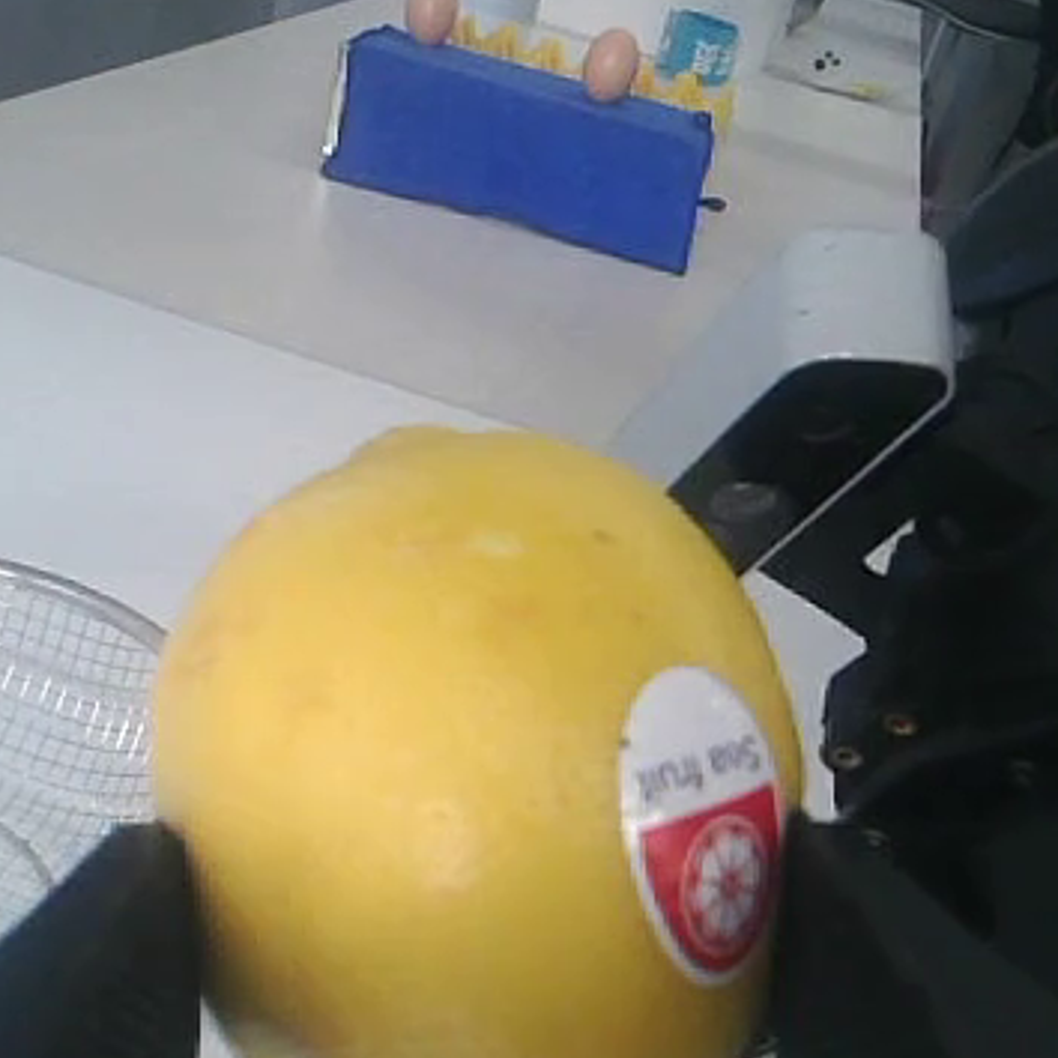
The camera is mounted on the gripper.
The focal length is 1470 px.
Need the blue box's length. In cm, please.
28.0 centimeters end to end.

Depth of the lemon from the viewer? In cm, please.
10.2 centimeters.

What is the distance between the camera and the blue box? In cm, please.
Around 109.4 centimeters.

